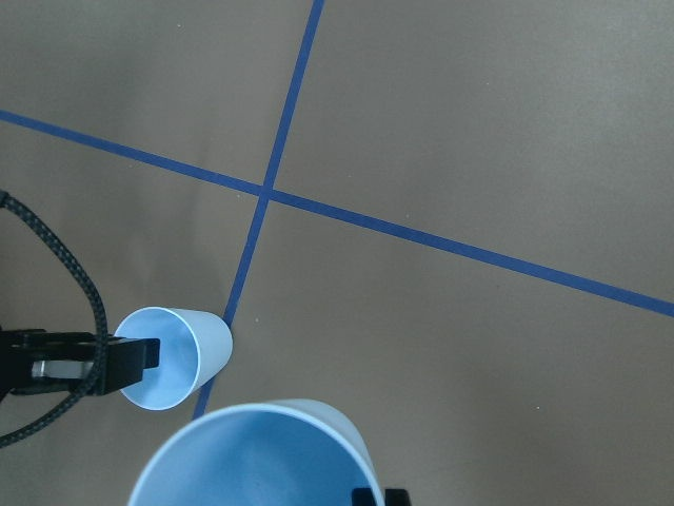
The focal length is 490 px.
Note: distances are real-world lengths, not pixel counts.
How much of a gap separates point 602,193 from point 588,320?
0.102 metres

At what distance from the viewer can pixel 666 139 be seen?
1.242 ft

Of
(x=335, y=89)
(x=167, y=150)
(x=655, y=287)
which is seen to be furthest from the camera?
(x=167, y=150)

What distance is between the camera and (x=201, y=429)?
0.191m

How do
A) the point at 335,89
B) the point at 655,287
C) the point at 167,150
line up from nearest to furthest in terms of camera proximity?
the point at 655,287 < the point at 335,89 < the point at 167,150

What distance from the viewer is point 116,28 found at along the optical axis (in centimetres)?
48.0

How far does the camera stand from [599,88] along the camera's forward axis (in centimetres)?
39.0

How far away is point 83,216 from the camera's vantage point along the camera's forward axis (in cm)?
48.0

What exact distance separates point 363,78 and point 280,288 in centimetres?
20.0

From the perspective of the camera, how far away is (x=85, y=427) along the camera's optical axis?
471mm

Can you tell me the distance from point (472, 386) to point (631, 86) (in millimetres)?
272

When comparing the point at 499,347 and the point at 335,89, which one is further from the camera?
the point at 335,89

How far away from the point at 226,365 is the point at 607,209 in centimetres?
34.9

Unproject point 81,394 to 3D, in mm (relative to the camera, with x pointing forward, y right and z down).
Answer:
(284, -150, 84)

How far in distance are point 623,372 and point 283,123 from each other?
0.350m

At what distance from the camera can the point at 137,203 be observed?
18.43 inches

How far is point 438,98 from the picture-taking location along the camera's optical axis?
0.415 metres

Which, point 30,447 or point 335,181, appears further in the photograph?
point 30,447

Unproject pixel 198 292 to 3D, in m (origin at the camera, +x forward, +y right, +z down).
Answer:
(0.452, -0.129, 0.038)

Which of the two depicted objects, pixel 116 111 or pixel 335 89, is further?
pixel 116 111

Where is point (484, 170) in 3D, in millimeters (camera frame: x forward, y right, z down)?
(405, 123, -68)

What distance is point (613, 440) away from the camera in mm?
378

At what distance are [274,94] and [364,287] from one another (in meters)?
0.194
